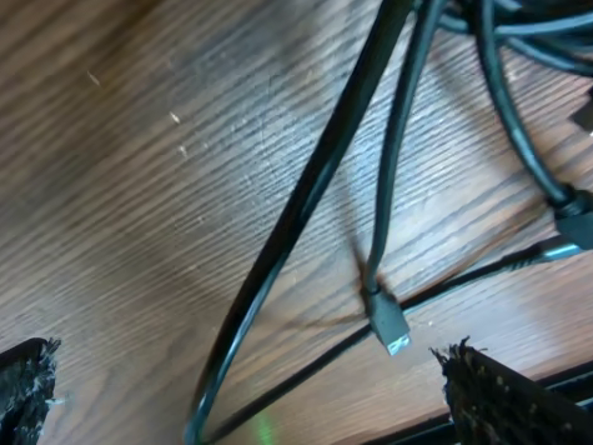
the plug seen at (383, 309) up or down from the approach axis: Down.
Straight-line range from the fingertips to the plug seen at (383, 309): 9.9 centimetres.
